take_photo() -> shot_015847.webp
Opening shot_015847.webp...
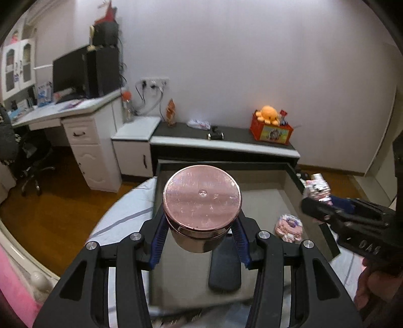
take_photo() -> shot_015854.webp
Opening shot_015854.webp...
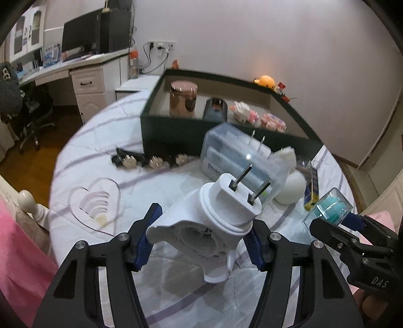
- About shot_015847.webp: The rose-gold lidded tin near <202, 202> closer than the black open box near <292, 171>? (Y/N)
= Y
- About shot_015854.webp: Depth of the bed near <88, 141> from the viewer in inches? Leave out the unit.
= 7.3
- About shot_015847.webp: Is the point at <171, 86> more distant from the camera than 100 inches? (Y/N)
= N
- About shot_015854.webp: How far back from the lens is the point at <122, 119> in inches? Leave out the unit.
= 9.1
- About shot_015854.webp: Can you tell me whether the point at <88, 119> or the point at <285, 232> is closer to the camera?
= point at <285, 232>
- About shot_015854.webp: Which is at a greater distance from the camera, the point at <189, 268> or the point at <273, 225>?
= point at <273, 225>
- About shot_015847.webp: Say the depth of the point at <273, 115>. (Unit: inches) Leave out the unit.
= 41.5
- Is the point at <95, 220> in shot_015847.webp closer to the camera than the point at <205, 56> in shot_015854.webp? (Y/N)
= Y
